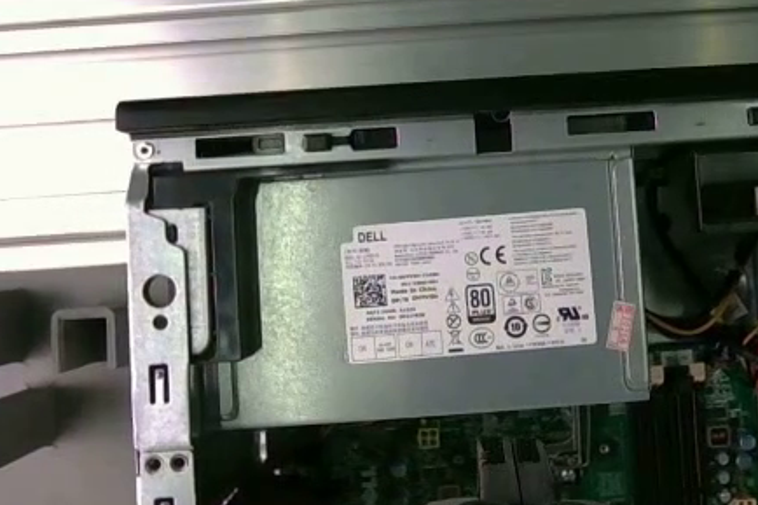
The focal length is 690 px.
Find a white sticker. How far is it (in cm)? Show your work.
Pixel: (460, 285)
Endpoints: (344, 296), (590, 276)
Apparent span = sqrt((590 - 344)^2 + (296 - 276)^2) = 247 px
Actual span: about 7.7 cm
Depth = focal length * actual span / apparent span = 690 * 7.7 / 247 = 21.5 cm
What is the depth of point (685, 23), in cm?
38.5
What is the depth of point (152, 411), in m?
0.197
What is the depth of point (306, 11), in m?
0.380
